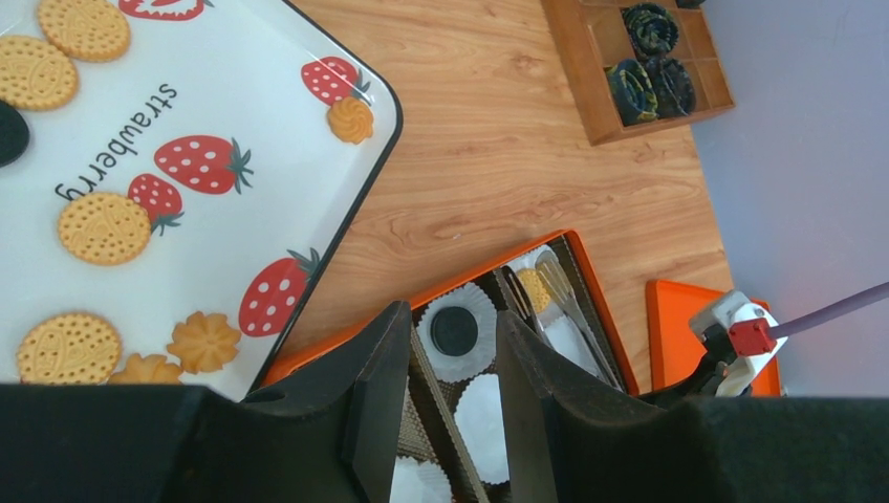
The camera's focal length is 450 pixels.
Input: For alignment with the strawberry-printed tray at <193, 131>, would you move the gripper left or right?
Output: Left
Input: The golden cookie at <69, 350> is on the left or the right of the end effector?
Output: Left
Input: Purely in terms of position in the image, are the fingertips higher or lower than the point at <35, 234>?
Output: Lower
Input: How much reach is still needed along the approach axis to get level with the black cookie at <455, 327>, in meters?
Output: 0.13 meters
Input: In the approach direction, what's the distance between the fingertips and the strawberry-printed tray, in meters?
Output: 0.20 meters
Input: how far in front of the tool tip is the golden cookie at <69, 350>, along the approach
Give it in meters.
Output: 0.04 meters
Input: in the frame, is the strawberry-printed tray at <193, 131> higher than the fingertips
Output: Yes
